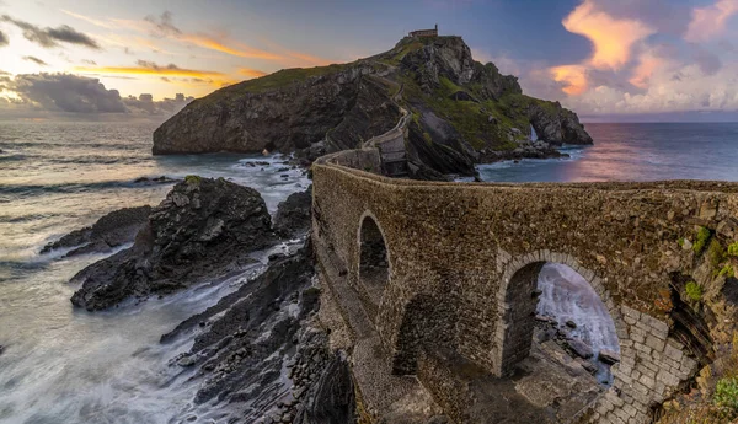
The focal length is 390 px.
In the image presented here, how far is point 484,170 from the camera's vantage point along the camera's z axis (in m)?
58.4

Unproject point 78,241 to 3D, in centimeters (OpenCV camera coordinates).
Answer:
(-2156, 219, 2866)

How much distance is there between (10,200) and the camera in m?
42.9

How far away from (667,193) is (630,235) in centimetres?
84

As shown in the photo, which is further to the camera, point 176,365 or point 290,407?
point 176,365

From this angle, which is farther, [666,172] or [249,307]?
[666,172]

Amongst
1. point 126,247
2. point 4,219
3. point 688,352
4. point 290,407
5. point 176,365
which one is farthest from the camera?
point 4,219

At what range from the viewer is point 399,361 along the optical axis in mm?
10594

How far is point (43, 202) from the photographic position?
42375 mm

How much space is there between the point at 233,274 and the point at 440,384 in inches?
616

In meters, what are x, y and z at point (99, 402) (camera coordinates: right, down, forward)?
(-9.29, 6.56, 13.31)

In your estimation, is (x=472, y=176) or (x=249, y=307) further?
(x=472, y=176)

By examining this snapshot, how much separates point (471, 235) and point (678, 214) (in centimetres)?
417

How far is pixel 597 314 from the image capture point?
1738 centimetres

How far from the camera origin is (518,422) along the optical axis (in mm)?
7973

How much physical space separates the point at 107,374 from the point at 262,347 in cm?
594

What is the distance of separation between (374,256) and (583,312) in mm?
10451

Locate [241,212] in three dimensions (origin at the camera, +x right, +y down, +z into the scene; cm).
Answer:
(-851, 0, 2586)

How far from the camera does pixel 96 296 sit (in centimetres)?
1947

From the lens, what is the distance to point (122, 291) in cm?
2002

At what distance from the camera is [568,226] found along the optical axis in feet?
23.3

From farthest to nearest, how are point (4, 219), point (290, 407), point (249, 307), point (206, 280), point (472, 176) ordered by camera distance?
point (472, 176)
point (4, 219)
point (206, 280)
point (249, 307)
point (290, 407)

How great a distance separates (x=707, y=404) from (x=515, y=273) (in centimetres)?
384
